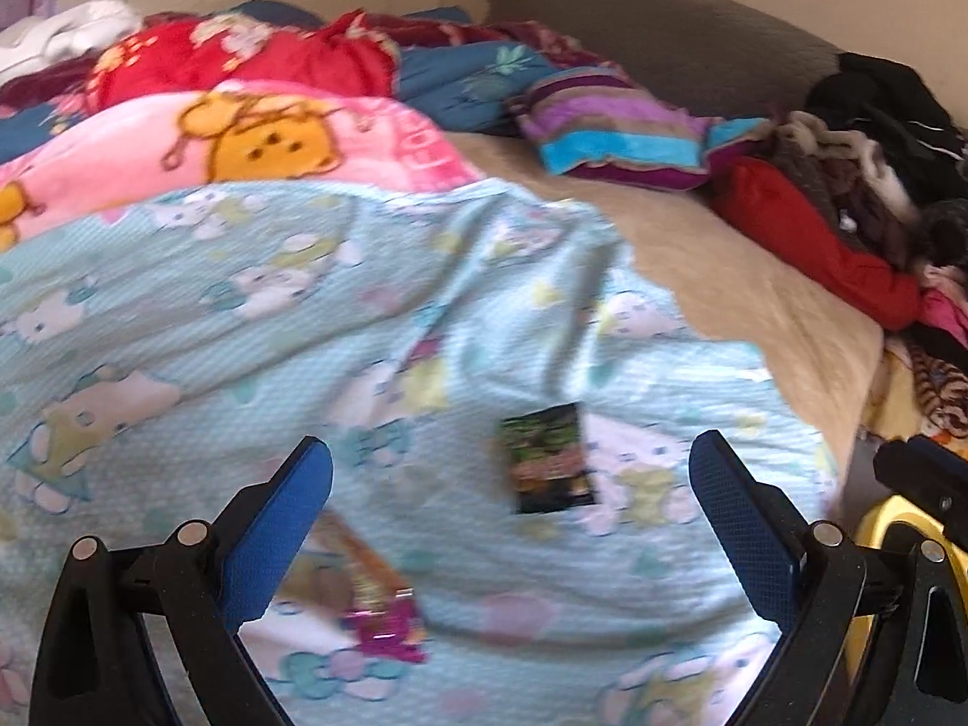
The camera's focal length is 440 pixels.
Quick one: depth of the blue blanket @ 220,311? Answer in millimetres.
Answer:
Estimated at 266 millimetres.
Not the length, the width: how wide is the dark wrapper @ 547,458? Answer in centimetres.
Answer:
My estimate is 4.5 centimetres.
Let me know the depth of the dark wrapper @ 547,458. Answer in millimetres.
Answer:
Approximately 240 millimetres.
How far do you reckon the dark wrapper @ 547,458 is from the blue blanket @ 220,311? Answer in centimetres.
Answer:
Approximately 24.3 centimetres.
